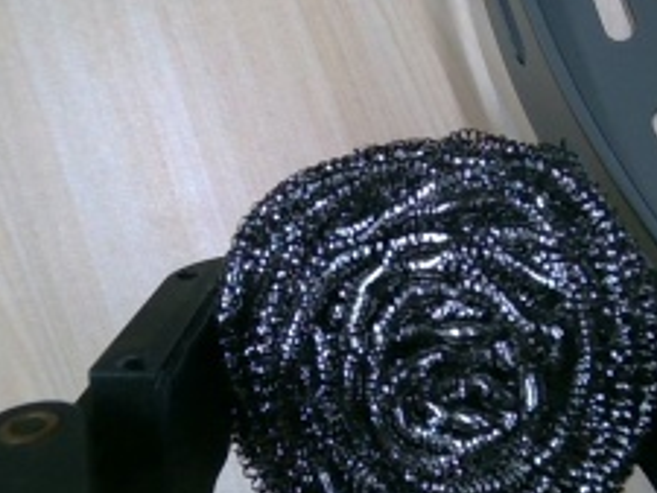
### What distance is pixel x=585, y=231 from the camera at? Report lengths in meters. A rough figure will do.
0.06 m

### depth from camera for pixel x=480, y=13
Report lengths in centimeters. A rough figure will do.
17 cm

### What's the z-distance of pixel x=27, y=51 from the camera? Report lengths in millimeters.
194 mm

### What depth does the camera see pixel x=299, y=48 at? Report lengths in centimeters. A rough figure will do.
18 cm

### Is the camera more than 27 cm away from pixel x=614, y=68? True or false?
False

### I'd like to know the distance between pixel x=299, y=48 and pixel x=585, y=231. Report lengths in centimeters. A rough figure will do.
13 cm

